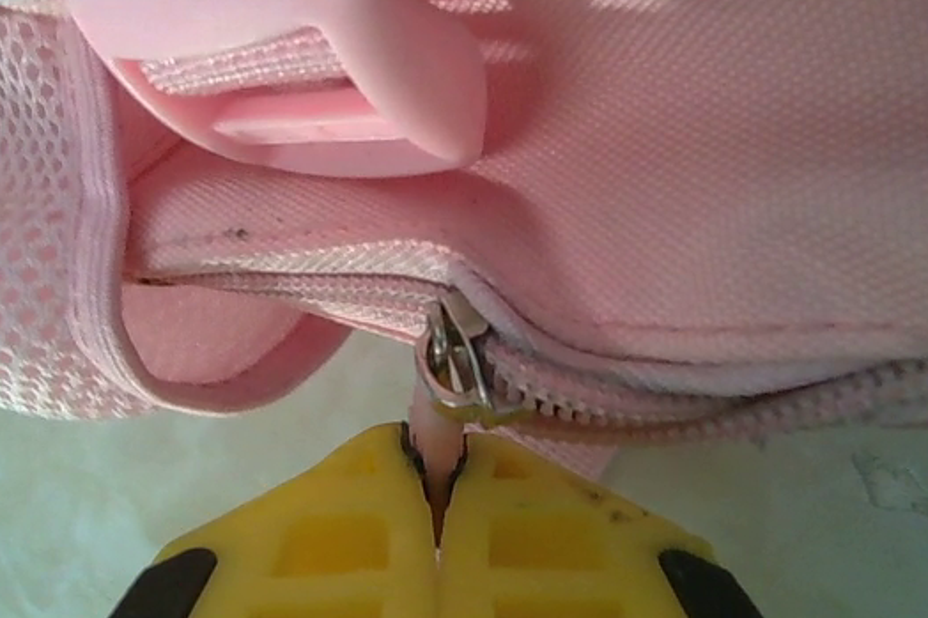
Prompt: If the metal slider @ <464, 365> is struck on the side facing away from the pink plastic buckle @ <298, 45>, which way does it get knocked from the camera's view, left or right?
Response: left

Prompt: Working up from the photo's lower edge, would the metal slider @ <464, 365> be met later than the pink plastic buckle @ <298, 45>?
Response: no

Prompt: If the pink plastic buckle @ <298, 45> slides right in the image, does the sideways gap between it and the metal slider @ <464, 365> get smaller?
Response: yes

